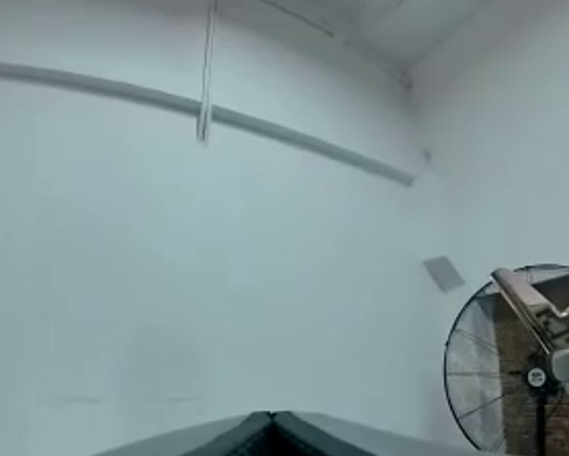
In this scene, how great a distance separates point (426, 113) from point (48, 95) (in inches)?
84.68

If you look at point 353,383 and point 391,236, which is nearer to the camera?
point 353,383

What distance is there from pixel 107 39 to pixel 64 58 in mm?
211

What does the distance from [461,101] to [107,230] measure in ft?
6.824

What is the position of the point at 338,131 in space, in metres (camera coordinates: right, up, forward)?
(0.280, 0.499, 1.579)

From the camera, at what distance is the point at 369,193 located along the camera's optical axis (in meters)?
1.615

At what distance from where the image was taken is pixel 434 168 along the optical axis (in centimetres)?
187.1

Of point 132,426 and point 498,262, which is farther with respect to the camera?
point 498,262

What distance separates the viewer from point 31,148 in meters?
0.872

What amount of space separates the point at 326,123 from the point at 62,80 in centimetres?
120.3

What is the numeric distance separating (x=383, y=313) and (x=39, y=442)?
139.6cm

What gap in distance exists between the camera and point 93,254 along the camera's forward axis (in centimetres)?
86.5

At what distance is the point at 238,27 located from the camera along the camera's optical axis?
1525mm

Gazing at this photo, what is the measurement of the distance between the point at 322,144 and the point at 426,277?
91.1cm

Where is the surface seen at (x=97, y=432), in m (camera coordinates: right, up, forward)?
(-0.536, -0.579, 0.679)

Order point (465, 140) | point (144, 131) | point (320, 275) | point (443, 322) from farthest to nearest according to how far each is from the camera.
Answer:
1. point (465, 140)
2. point (443, 322)
3. point (320, 275)
4. point (144, 131)

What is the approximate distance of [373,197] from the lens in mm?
1619

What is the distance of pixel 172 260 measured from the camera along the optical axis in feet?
3.236

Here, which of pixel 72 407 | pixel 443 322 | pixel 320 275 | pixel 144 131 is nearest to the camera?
pixel 72 407

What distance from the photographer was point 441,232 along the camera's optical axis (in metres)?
1.669

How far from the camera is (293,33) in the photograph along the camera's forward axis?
1.740 meters

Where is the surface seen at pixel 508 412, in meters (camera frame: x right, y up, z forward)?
(1.228, -0.951, 1.296)

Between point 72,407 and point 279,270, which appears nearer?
point 72,407
